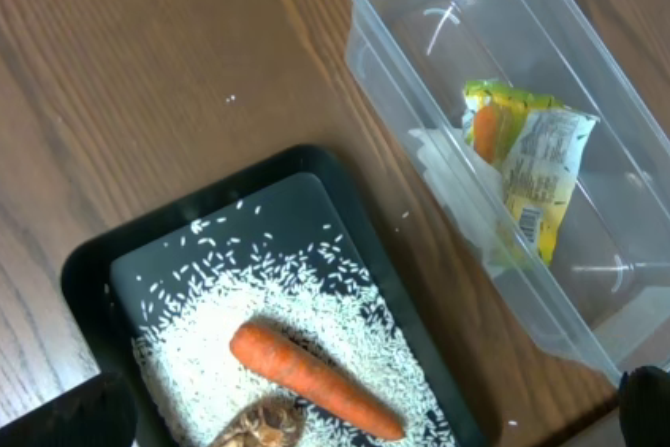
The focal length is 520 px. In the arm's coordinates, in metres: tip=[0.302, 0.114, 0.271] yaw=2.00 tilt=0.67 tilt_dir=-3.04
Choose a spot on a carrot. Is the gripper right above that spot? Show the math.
Carrot: at (265, 351)
Going straight down, the gripper lands at: (279, 327)
Error right in the image ≈ -0.010 m
Error up in the image ≈ -0.014 m
Image right, in the arm's axes = (cos(yaw), sin(yaw)) = (cos(2.00), sin(2.00)) = (-0.416, 0.909)
Image up, in the arm's axes = (-sin(yaw), cos(yaw)) = (-0.909, -0.416)
Move = error right * image right + error up * image up = -0.010 * (-0.416, 0.909) + (-0.014) * (-0.909, -0.416) = (0.017, -0.003) m
Goal = tip + move = (0.302, 0.114) + (0.017, -0.003) = (0.319, 0.111) m
Length of the move = sqrt(0.017^2 + (-0.003)^2) = 0.017 m
Lined up (within 0.02 m)? 0.017 < 0.02, so yes
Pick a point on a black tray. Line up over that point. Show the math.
Black tray: at (106, 324)
Going straight down, the gripper lands at: (279, 327)
Error right in the image ≈ -0.111 m
Error up in the image ≈ 0.002 m
Image right, in the arm's axes = (cos(yaw), sin(yaw)) = (cos(2.00), sin(2.00)) = (-0.416, 0.909)
Image up, in the arm's axes = (-sin(yaw), cos(yaw)) = (-0.909, -0.416)
Move = error right * image right + error up * image up = -0.111 * (-0.416, 0.909) + 0.002 * (-0.909, -0.416) = (0.044, -0.102) m
Goal = tip + move = (0.302, 0.114) + (0.044, -0.102) = (0.346, 0.012) m
Length of the move = sqrt(0.044^2 + (-0.102)^2) = 0.111 m
Lined up already (within 0.02 m)? 0.111 >= 0.02, so no
